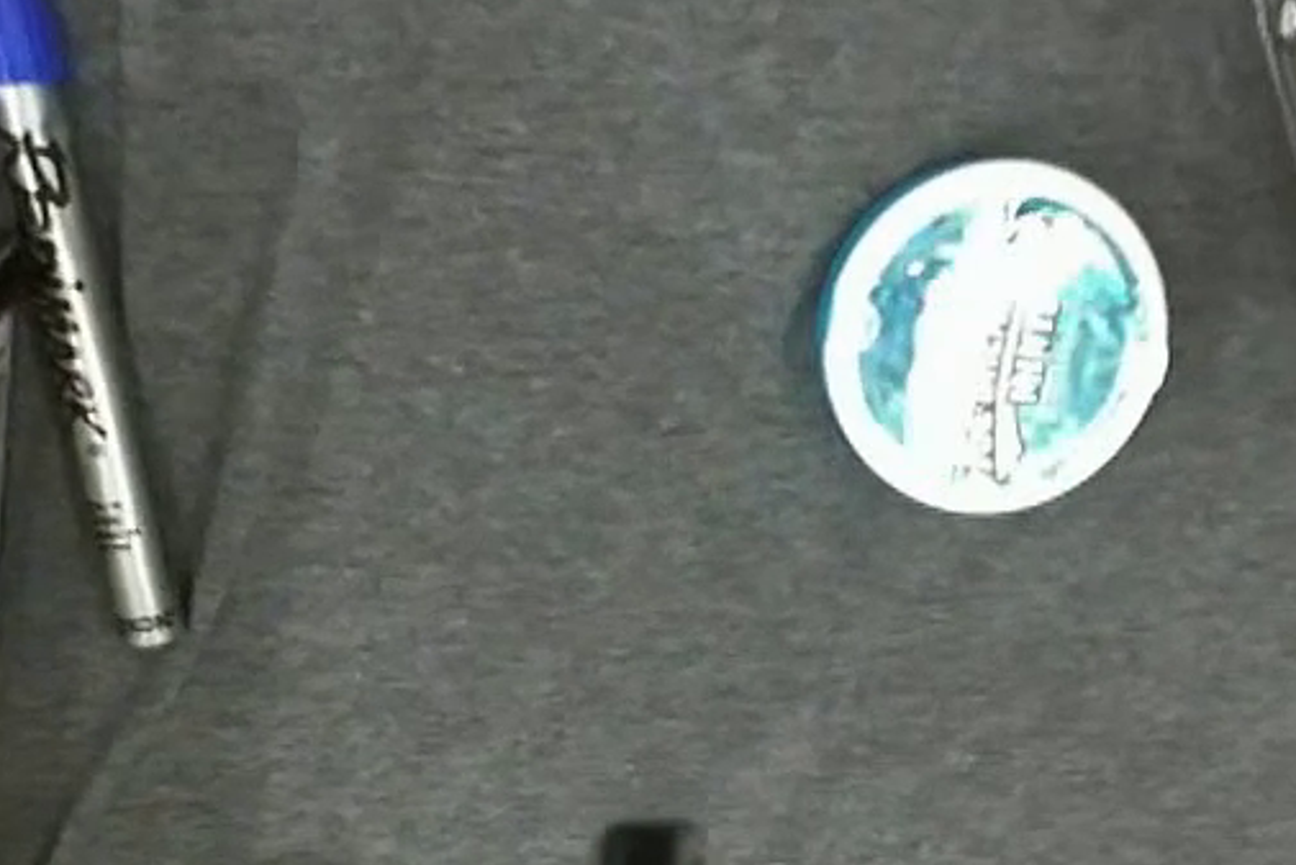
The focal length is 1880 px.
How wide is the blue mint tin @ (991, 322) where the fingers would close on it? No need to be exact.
8 cm
